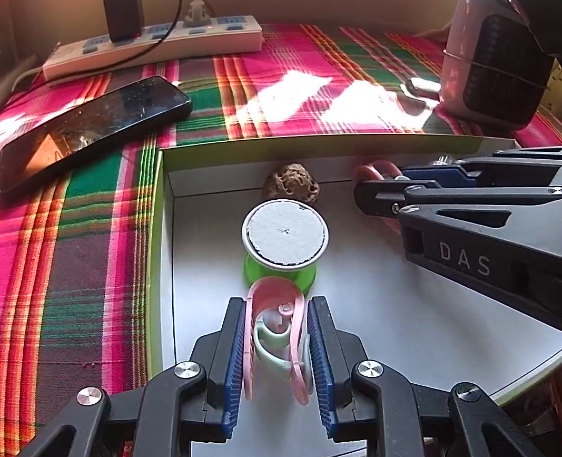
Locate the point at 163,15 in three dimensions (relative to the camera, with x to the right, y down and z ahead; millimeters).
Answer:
(-174, -316, 384)

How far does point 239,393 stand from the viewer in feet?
0.267

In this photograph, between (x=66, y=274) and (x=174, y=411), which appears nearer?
(x=174, y=411)

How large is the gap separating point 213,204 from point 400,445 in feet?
0.481

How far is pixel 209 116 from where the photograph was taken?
22.9cm

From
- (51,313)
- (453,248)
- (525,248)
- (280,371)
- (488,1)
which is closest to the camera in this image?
(525,248)

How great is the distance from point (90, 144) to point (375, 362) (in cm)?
21.1

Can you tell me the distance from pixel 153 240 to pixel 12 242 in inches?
4.67

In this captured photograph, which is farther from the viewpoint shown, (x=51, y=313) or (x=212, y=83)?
(x=212, y=83)

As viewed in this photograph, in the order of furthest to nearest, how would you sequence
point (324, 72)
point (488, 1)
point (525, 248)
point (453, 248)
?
1. point (324, 72)
2. point (488, 1)
3. point (453, 248)
4. point (525, 248)

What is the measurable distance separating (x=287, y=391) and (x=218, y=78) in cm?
26.0

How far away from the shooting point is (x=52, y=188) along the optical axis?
175 mm

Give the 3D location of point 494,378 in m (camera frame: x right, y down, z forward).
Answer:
(0.104, 0.073, 0.120)

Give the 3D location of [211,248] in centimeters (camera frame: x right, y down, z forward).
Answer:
(-3.4, 1.0, 15.6)

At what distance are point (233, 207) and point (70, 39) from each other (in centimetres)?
46.0

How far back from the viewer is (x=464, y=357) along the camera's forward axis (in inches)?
5.03

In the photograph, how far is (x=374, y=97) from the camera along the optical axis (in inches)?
10.59

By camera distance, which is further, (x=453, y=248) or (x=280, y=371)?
(x=280, y=371)

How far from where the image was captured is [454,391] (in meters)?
0.066

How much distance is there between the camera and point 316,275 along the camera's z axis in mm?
151

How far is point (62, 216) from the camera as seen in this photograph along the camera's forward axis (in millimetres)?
163

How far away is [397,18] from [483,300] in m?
0.495

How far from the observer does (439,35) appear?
44.6 centimetres
